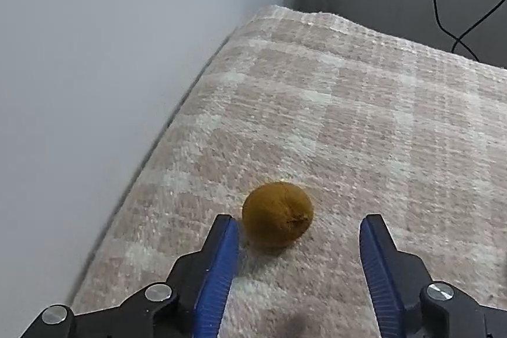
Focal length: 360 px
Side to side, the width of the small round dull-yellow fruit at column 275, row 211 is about 3 cm.
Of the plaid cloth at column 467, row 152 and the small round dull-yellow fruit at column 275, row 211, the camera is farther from the plaid cloth.
